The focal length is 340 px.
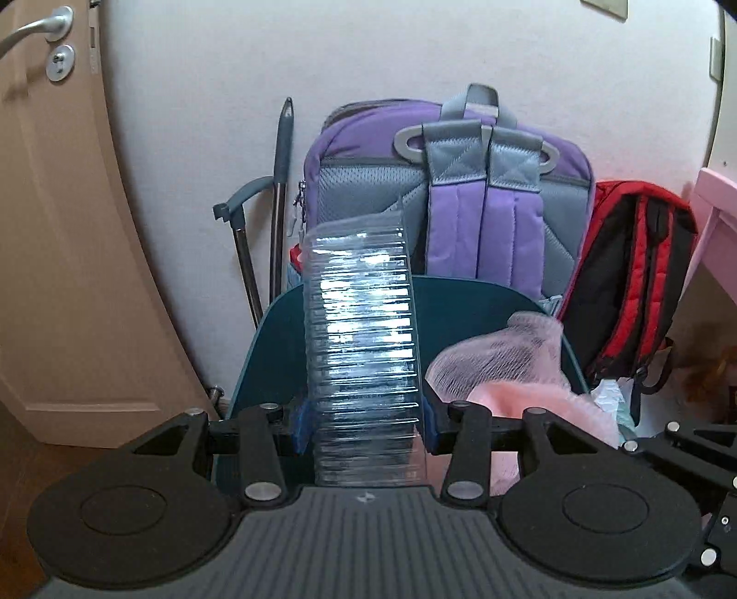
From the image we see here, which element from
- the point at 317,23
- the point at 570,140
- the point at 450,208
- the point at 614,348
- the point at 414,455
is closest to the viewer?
the point at 414,455

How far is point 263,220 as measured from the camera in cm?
48.2

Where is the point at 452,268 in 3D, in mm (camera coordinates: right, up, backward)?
(76, 32, -302)

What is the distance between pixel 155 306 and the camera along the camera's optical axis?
0.51m

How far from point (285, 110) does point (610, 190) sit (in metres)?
0.45

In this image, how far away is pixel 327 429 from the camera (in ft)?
0.44

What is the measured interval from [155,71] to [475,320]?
1.765ft

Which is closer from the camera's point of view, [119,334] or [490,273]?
[490,273]

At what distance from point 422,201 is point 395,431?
21.1 centimetres

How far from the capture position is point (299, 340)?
11.26 inches

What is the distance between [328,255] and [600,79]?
0.48 metres

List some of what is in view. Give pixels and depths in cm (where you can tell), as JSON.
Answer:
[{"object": "dark teal bin", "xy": [479, 300], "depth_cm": 28.6}, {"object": "padded purple backpack", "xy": [465, 194], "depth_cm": 27.3}, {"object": "white wall", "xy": [414, 46], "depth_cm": 33.8}, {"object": "ribbed clear plastic tray", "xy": [363, 349]}]

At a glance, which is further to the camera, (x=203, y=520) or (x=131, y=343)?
(x=131, y=343)

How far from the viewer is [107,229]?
397 mm

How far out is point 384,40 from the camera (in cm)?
33.5

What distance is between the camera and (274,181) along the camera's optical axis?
0.44 metres

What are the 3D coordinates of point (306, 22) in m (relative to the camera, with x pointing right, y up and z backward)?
(-0.076, 0.353, -0.319)

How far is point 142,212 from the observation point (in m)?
0.49
